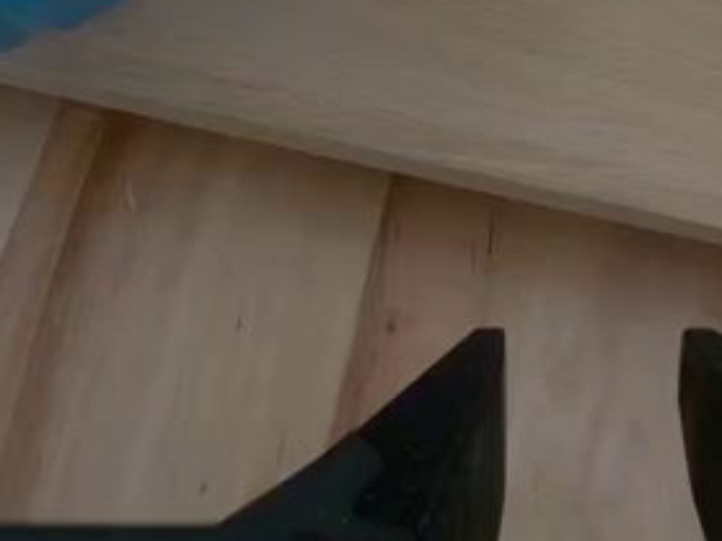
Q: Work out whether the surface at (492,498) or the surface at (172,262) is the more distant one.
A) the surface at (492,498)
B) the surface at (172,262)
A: B) the surface at (172,262)
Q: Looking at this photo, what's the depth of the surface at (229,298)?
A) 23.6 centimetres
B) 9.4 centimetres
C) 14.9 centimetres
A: A) 23.6 centimetres
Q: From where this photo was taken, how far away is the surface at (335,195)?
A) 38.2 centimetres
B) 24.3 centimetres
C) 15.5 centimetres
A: B) 24.3 centimetres
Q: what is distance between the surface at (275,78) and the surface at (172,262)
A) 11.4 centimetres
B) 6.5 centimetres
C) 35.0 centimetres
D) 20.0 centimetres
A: B) 6.5 centimetres
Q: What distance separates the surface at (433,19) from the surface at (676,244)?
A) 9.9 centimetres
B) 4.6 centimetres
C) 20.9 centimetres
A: A) 9.9 centimetres
